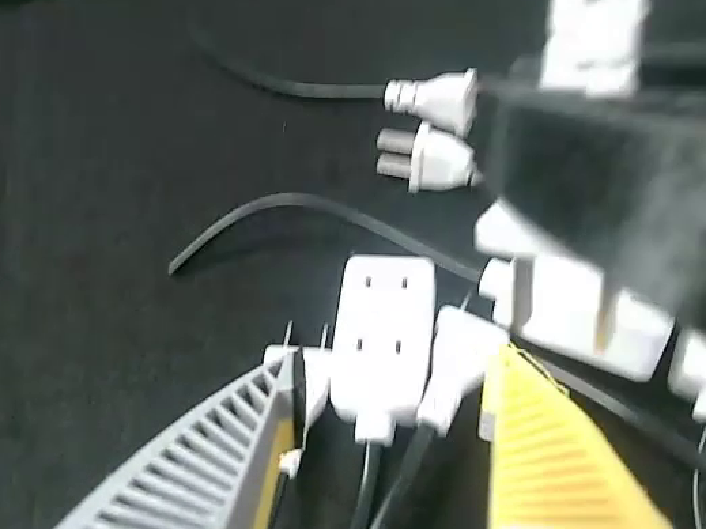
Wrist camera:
So which is further, the point at (106, 94) or the point at (278, 343)? Answer: the point at (106, 94)
Depth-wise, the point at (407, 178) or the socket at (384, 306): which comes first? Answer: the socket at (384, 306)
From where this photo was taken, how far away is the point at (509, 460)? Use cm. Round it. Say it as you would aloud. Answer: ten centimetres
what is distance of the point at (207, 155) to the camera
Use cm. Round it. Say it as you would aloud. Answer: twenty-nine centimetres
